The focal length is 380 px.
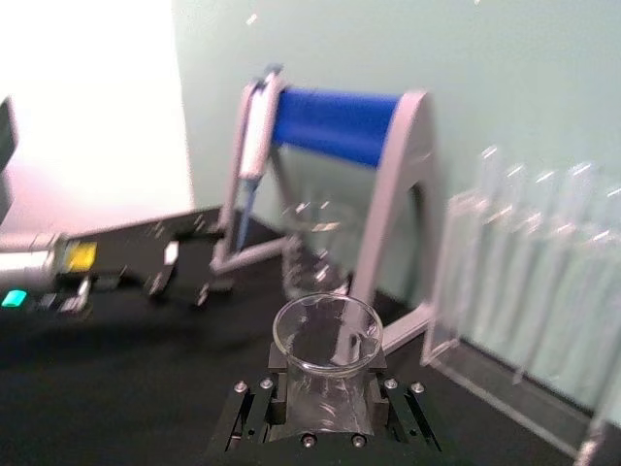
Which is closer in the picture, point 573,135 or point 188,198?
point 573,135

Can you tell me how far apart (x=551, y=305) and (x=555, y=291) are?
0.58 inches

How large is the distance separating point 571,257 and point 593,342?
7.8 cm

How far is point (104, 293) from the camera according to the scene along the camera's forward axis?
1.696 feet

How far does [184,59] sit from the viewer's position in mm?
906

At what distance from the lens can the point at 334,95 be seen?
1.324ft

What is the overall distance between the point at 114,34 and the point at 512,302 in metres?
0.95

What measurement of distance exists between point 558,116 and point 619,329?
0.612ft

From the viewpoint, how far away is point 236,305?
1.635ft

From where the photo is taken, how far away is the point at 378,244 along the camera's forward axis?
350mm

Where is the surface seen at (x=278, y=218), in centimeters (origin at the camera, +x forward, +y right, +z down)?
(72.7, -5.5, -2.7)

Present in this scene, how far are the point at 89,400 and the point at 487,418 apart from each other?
36.5 centimetres

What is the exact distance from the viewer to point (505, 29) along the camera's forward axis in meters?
0.34

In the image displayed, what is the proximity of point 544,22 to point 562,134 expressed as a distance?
3.63 inches

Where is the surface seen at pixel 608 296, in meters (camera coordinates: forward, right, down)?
(0.318, 0.253, 0.053)

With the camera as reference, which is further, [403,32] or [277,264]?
[277,264]

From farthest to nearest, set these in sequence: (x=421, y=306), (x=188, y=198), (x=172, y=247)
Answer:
(x=188, y=198)
(x=421, y=306)
(x=172, y=247)

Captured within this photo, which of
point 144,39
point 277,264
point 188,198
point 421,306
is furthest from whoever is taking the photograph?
point 188,198

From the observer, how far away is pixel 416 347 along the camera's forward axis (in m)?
0.43

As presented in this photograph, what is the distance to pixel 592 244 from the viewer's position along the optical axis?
0.27 m

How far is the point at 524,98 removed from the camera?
0.34m

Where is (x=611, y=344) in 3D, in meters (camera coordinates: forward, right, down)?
(0.325, 0.261, 0.095)

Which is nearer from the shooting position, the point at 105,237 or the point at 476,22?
the point at 476,22
